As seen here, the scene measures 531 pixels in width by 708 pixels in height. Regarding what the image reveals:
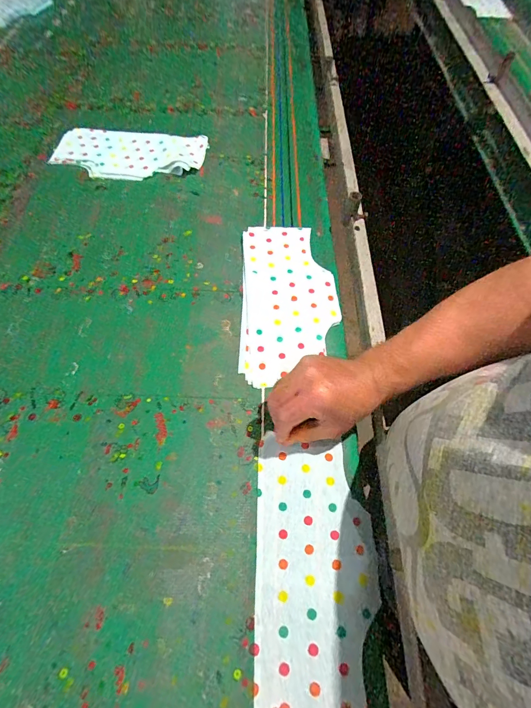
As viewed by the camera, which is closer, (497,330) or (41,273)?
(497,330)

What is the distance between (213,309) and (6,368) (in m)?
0.293

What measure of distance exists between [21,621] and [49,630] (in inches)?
1.18

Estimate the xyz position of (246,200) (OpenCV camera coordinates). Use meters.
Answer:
(-0.037, -0.294, 0.659)

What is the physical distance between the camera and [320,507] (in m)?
0.392

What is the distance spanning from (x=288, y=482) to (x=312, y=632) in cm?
14.0

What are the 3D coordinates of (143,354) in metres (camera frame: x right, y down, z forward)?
(-0.172, 0.001, 0.486)

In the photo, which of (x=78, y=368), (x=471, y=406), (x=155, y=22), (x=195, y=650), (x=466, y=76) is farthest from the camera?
(x=155, y=22)

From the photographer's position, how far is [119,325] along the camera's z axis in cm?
50.9

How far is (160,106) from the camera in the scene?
0.835 m

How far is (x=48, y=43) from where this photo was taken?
103.7 centimetres

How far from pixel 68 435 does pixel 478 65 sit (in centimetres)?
128.1

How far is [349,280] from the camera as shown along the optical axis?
568mm

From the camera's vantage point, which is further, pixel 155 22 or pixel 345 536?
pixel 155 22

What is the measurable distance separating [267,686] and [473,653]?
0.197 m

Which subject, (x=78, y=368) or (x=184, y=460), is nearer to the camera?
(x=184, y=460)

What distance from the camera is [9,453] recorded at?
1.358ft

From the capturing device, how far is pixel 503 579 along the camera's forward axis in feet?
0.677

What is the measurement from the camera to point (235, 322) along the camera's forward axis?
513mm

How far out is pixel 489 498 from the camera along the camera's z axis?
227mm

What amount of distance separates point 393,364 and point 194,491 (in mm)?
269

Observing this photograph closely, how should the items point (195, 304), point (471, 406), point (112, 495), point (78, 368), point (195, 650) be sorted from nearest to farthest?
point (471, 406)
point (195, 650)
point (112, 495)
point (78, 368)
point (195, 304)

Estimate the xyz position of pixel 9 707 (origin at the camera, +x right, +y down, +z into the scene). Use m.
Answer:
(-0.229, 0.317, 0.309)
